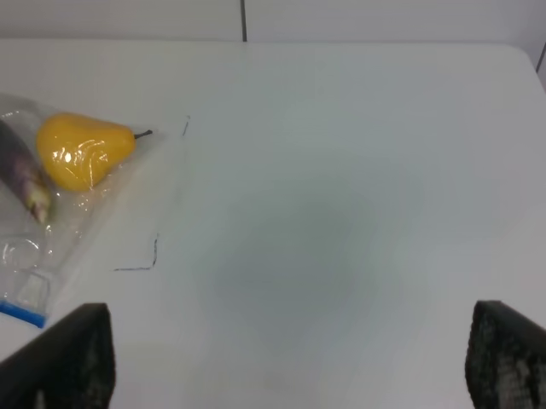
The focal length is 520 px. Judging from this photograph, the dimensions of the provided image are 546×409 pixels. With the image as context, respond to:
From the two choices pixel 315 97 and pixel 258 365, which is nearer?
pixel 258 365

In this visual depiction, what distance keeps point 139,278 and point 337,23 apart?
0.430 meters

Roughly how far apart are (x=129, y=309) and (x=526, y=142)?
448mm

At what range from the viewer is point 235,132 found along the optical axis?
1.884ft

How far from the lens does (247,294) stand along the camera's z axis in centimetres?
43.9

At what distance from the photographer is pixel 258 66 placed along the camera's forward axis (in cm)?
65.9

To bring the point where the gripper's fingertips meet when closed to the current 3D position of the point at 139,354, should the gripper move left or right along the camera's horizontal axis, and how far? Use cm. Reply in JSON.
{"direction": "left", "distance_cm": 10.6}

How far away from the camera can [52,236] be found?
47.5cm

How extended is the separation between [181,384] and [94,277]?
0.414 ft

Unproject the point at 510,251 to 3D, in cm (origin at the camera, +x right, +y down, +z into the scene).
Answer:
(21.3, 4.2, 47.5)

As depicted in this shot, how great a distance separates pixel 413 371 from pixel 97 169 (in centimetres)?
34.0

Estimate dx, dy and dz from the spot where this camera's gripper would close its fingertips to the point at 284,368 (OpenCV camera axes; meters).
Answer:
(0.005, 0.095, 0.277)

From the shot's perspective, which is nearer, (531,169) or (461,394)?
(461,394)

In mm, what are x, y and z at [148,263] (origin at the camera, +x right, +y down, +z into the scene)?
(-111, 51, 457)

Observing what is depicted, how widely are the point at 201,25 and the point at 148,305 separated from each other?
0.408m

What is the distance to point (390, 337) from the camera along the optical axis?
0.416m

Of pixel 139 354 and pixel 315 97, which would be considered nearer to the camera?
pixel 139 354

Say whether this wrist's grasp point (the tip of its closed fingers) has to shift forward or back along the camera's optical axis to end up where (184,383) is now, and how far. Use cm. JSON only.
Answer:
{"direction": "forward", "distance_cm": 26.7}

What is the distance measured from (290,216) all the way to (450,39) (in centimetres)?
37.9

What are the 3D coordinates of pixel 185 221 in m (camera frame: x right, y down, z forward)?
(-0.084, 0.016, 0.489)

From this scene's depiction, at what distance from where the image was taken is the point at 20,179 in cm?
50.6

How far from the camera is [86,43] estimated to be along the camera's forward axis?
68.2 centimetres

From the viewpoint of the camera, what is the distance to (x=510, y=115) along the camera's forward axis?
1.981 ft

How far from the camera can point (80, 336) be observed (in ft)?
0.323

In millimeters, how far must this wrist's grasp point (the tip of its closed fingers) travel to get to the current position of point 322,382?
291
